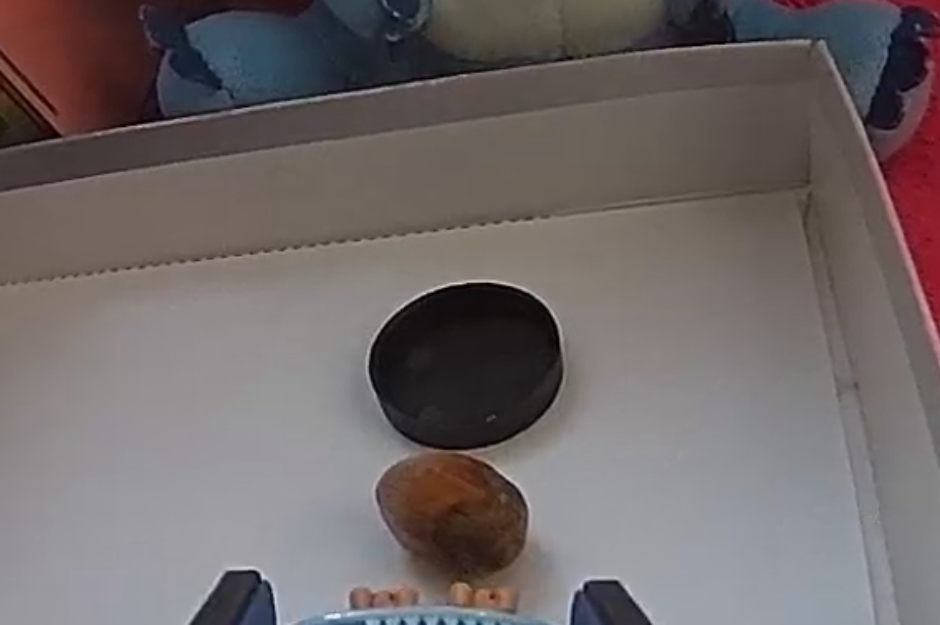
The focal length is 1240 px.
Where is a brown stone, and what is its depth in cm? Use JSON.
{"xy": [455, 511], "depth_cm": 17.9}
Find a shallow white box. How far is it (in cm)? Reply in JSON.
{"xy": [116, 339], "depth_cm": 24.3}
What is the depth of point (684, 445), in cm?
19.4
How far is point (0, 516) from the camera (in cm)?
21.5
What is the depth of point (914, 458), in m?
0.157
